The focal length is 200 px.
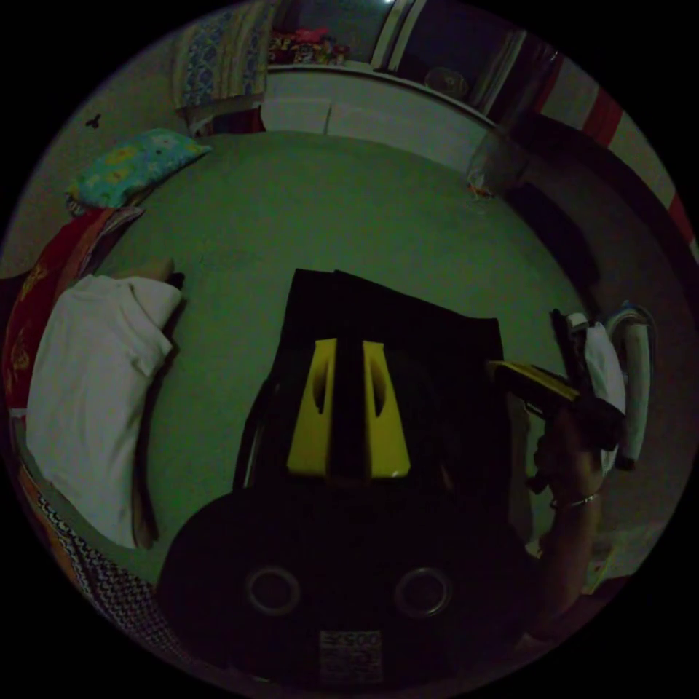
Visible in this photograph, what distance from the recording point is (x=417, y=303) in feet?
0.853

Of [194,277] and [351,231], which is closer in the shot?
[194,277]

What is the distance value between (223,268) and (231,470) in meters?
0.248

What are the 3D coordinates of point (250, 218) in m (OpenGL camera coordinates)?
(-0.179, 0.234, -0.277)

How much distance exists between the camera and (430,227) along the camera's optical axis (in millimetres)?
370

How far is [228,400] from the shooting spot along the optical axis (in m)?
0.180

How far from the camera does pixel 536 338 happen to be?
317 millimetres

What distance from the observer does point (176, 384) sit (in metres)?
0.169

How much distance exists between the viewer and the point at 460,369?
0.243 m

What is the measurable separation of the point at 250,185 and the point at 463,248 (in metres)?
0.498

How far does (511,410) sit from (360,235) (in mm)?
360

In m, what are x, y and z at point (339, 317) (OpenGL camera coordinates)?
(-0.017, 0.042, -0.226)

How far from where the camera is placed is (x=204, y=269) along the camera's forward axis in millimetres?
223

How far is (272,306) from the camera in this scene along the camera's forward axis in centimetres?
22.4

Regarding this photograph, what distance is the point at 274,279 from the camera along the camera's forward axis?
0.238 meters

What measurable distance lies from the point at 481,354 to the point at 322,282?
0.234 m

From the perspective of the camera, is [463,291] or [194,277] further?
[463,291]

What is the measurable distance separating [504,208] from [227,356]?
1262mm

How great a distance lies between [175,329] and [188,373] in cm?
6.2

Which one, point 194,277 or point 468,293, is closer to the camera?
point 194,277

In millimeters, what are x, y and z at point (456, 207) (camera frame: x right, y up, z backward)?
(307, 443, -474)
